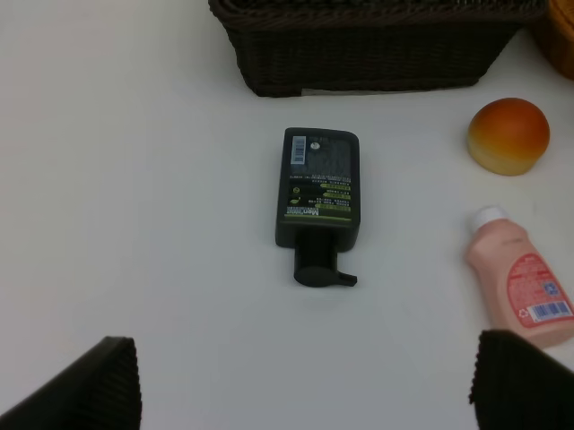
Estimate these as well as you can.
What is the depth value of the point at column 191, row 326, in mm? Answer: 387
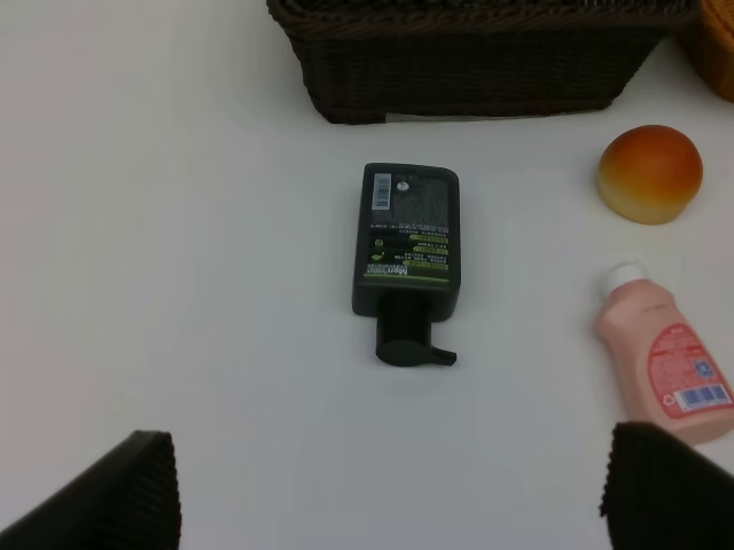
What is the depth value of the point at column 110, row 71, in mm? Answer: 542
